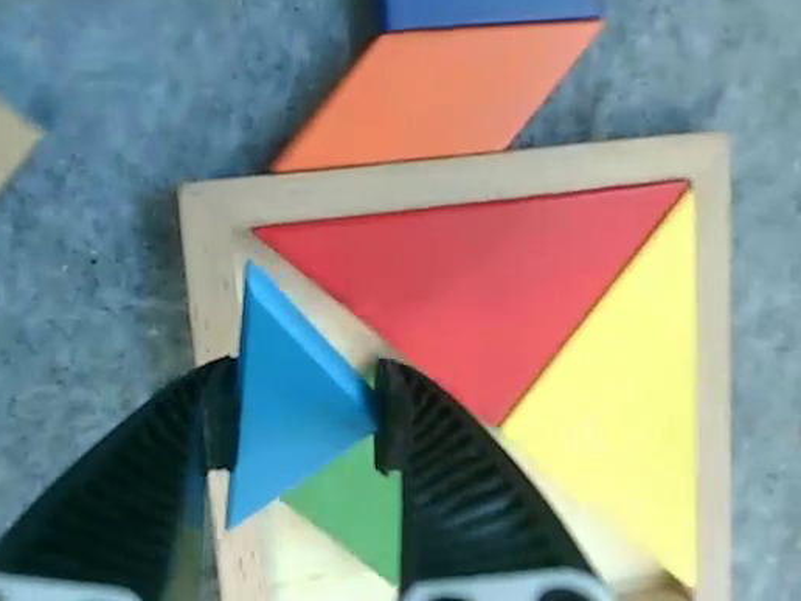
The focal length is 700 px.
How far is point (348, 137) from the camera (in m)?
0.131
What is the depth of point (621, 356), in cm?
15.2
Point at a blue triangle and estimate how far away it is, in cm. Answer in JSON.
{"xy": [306, 399], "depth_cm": 11.6}
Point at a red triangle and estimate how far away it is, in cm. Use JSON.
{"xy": [478, 291], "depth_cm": 14.2}
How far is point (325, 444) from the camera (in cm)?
11.8
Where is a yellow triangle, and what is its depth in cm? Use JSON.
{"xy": [606, 423], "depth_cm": 15.4}
